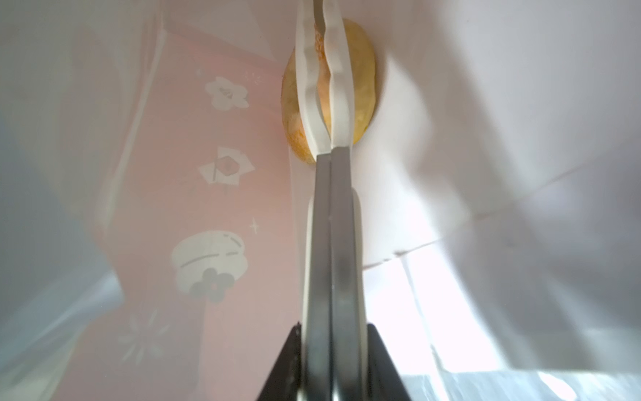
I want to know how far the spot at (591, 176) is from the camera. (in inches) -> About 3.6 in.
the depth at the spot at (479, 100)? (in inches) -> About 4.5 in.
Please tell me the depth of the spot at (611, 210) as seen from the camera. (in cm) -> About 8.9 cm.
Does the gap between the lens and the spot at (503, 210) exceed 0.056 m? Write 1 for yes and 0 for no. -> 1
